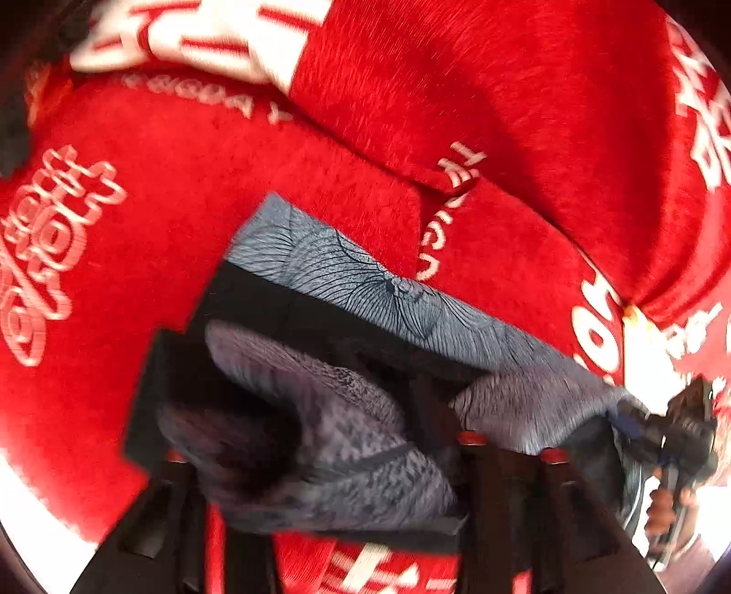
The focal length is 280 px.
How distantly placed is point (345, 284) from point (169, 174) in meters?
0.150

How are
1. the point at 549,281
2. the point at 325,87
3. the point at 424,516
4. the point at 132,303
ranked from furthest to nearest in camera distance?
the point at 549,281
the point at 325,87
the point at 132,303
the point at 424,516

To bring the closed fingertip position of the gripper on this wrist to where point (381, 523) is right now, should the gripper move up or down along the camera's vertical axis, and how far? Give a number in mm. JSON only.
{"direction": "down", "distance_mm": 23}

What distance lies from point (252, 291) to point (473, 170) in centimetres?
21.3

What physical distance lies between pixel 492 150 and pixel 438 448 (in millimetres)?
237

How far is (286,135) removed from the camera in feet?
0.606

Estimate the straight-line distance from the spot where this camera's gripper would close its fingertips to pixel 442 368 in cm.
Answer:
6.0

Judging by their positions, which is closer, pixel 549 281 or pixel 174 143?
pixel 174 143

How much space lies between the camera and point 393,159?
0.704 feet

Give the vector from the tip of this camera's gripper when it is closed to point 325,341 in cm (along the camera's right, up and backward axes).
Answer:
(-2.2, 1.8, -1.9)

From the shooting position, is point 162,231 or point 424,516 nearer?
point 424,516

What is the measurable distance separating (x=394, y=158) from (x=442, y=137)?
0.163 ft

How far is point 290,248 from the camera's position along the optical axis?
14.9cm

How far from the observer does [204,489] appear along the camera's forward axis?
0.209ft

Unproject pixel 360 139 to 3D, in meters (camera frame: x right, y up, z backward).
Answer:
(-0.005, 0.140, -0.200)

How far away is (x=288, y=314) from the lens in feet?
0.475

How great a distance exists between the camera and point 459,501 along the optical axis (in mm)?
64

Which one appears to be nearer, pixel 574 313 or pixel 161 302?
pixel 161 302

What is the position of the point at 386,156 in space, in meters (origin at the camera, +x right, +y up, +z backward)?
(0.016, 0.129, -0.213)

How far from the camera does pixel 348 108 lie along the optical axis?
18.1cm

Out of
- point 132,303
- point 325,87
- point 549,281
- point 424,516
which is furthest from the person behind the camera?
point 549,281

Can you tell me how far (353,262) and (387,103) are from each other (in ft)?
0.472

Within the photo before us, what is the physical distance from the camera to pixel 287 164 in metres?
0.182

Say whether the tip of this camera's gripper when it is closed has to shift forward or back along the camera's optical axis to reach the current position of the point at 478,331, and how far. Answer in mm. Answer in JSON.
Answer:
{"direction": "forward", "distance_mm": 54}

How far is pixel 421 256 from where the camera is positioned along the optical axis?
0.702 feet

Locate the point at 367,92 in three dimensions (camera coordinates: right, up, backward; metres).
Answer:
(0.000, 0.171, -0.173)

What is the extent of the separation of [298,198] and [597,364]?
34.9 centimetres
